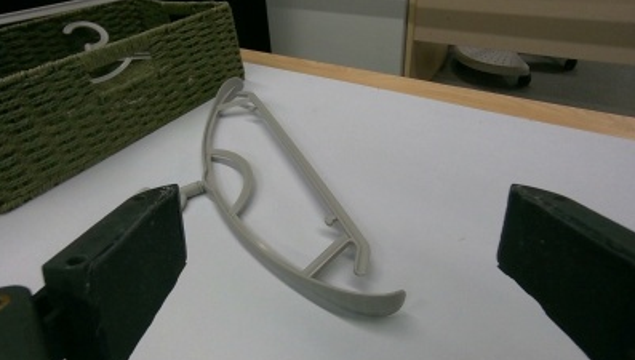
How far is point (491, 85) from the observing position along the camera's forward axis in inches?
67.82

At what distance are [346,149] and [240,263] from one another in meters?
0.18

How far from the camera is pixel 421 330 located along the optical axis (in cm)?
23.3

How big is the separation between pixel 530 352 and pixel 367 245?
12.4 centimetres

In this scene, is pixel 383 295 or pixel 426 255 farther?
pixel 426 255

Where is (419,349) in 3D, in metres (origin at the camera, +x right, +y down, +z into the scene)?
(0.065, 0.108, 0.224)

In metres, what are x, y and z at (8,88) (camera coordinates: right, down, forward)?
(-0.300, -0.089, 0.327)

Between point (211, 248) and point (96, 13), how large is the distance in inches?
20.81

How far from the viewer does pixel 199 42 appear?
1.576 feet

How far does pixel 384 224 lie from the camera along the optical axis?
1.007 ft

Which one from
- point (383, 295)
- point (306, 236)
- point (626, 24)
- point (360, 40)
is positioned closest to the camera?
point (383, 295)

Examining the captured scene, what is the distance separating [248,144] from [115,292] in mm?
367

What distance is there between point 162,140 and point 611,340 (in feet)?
1.53

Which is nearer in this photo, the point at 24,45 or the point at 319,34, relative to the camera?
the point at 24,45

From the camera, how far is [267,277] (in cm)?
27.4

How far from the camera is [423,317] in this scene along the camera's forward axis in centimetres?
24.0

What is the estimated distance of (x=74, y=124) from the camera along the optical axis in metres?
0.38

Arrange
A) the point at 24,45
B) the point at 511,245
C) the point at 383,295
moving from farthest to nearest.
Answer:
the point at 24,45
the point at 383,295
the point at 511,245

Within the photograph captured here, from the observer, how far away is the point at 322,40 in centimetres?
168.8

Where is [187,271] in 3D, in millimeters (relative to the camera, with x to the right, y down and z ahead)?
(-107, 75, 285)

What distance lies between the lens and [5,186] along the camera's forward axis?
349 mm

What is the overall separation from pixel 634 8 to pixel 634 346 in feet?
4.67
